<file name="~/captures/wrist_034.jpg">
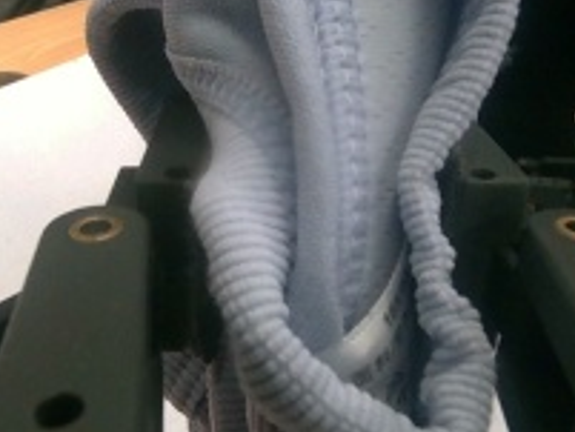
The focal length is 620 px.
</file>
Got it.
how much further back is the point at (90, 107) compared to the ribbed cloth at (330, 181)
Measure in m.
0.422 meters
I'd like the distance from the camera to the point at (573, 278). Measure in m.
0.072 meters
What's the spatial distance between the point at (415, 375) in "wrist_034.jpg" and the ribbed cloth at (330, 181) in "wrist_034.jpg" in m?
0.033 meters
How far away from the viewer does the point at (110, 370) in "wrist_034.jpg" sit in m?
0.057 meters
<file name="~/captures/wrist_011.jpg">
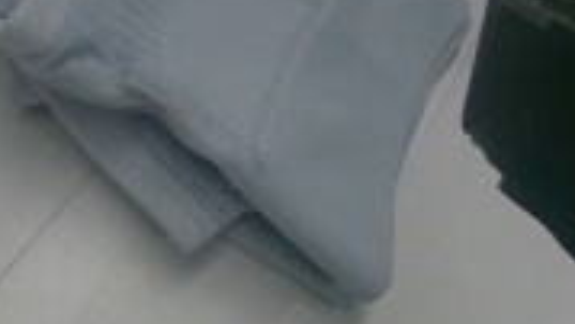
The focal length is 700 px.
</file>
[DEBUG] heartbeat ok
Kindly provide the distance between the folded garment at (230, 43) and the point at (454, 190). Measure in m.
0.111 meters
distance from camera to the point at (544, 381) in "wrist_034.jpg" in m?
0.079 meters
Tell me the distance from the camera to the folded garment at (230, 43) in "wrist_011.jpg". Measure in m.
0.228 meters
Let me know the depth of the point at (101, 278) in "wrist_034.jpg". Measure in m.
0.070 meters
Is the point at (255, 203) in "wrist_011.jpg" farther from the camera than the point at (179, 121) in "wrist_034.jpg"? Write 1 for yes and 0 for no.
1
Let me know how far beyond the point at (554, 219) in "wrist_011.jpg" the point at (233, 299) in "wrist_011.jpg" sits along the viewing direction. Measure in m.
0.137 meters
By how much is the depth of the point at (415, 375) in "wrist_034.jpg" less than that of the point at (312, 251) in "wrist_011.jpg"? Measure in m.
0.115 meters
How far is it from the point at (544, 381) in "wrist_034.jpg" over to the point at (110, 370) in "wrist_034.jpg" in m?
0.053 meters
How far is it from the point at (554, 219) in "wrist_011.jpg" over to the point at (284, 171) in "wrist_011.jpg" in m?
0.118 meters
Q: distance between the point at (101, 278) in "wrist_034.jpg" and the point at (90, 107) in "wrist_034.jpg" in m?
0.471 meters
